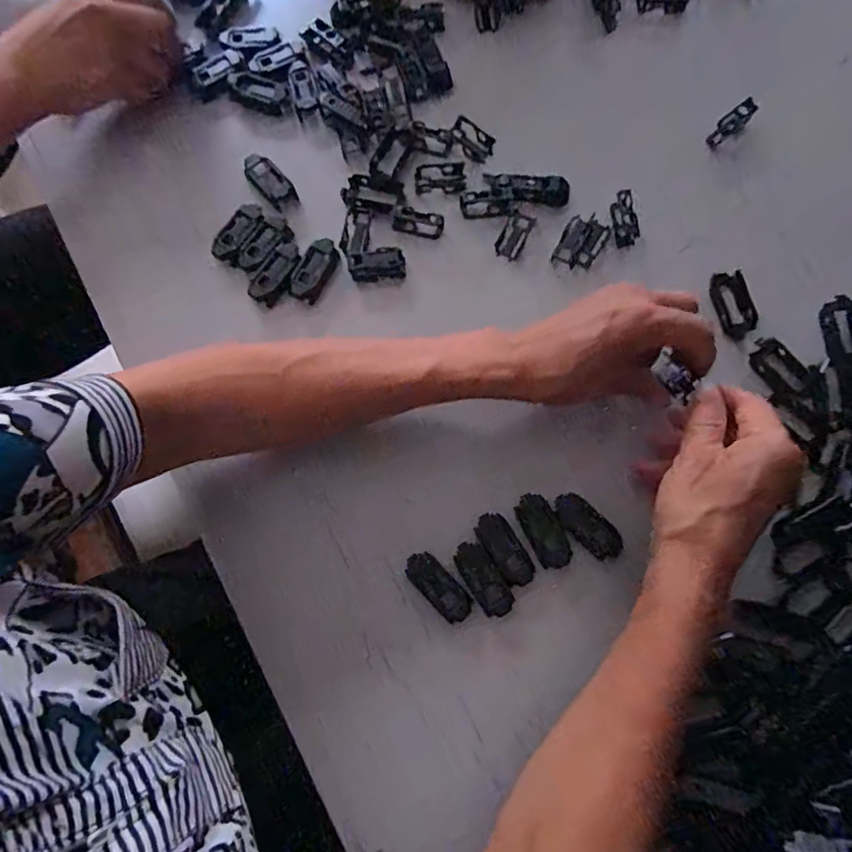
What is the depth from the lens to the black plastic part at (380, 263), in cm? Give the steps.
Edge pixels: (347, 268), (405, 262)
True span across the line of sight ≈ 4.4 cm
Span in the image = √((405 − 347)² + (268 − 262)²) = 58 px
Focal length ≈ 540 px
Depth = focal length × true span / span in the image = 540 × 4.4 / 58 = 41.0 cm
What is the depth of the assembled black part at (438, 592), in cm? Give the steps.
Edge pixels: (410, 556), (467, 617)
True span across the line of sight ≈ 5.5 cm
Span in the image = √((467 − 410)² + (617 − 556)²) = 83 px
Depth = focal length × true span / span in the image = 540 × 5.5 / 83 = 35.8 cm
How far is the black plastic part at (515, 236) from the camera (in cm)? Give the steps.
Edge pixels: (524, 213), (502, 257)
True span across the line of sight ≈ 3.7 cm
Span in the image = √((524 − 502)² + (257 − 213)²) = 49 px
Depth = focal length × true span / span in the image = 540 × 3.7 / 49 = 40.8 cm
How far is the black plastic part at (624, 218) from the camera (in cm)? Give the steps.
Edge pixels: (618, 191), (630, 246)
True span across the line of sight ≈ 4.3 cm
Span in the image = √((630 − 618)² + (246 − 191)²) = 56 px
Depth = focal length × true span / span in the image = 540 × 4.3 / 56 = 41.5 cm
